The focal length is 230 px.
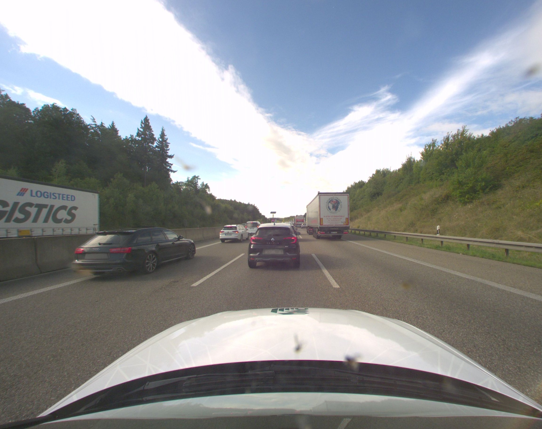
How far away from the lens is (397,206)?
116ft

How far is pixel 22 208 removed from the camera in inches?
535

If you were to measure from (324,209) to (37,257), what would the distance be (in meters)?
16.1

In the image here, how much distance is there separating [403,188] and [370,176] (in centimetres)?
2277

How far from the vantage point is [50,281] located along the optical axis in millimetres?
6710

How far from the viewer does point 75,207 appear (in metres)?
16.6

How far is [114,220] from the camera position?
20.0 metres

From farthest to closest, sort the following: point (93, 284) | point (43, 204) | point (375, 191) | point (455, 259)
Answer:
1. point (375, 191)
2. point (43, 204)
3. point (455, 259)
4. point (93, 284)

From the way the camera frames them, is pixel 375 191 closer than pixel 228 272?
No

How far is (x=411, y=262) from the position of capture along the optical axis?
27.0 feet

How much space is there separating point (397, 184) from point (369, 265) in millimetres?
46736

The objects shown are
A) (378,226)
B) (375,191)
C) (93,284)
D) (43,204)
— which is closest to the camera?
(93,284)

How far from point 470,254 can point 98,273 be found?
47.3ft

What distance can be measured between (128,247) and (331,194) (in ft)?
49.2

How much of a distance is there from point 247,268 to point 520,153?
1080 inches

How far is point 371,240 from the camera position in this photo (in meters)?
18.5

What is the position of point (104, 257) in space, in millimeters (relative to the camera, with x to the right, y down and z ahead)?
(-4511, 1176, 6543)

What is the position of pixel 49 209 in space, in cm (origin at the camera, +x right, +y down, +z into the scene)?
(-1347, -26, 1498)

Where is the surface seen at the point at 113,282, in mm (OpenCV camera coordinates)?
(-4258, 1832, 6504)

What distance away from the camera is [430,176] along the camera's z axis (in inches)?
1419

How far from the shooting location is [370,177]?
64686 mm

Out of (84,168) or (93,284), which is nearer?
(93,284)

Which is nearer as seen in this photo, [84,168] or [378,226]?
[378,226]
